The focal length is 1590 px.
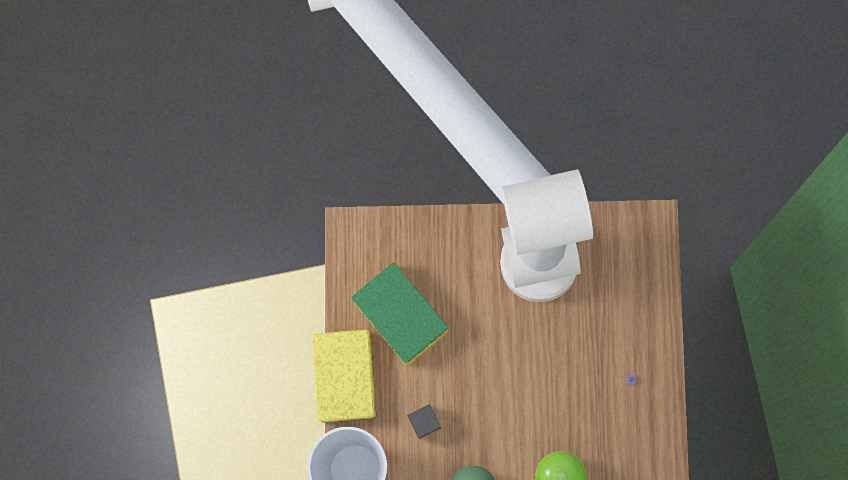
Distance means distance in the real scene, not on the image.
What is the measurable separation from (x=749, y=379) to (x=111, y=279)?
3.761 ft

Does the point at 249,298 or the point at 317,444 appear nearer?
the point at 317,444

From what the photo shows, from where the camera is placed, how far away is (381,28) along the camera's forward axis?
67.43 inches

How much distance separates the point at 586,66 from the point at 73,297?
101.6 centimetres

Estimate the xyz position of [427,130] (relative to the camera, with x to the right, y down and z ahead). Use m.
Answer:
(0.006, -0.198, 2.874)

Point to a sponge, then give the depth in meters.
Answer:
(400,314), 1.895 meters

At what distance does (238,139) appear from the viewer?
2.890 metres

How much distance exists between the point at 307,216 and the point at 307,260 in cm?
8.0

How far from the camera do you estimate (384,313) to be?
1.896 m

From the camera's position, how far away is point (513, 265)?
5.913ft

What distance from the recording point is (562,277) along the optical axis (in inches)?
71.99

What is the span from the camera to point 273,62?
291.2 centimetres

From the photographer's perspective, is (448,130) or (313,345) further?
(313,345)

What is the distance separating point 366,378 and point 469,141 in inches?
15.50

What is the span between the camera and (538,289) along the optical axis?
1.891 metres

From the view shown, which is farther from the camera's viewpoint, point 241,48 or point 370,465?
point 241,48

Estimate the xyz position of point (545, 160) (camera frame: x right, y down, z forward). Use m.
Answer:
(0.218, -0.143, 2.853)

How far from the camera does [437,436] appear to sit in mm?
1901
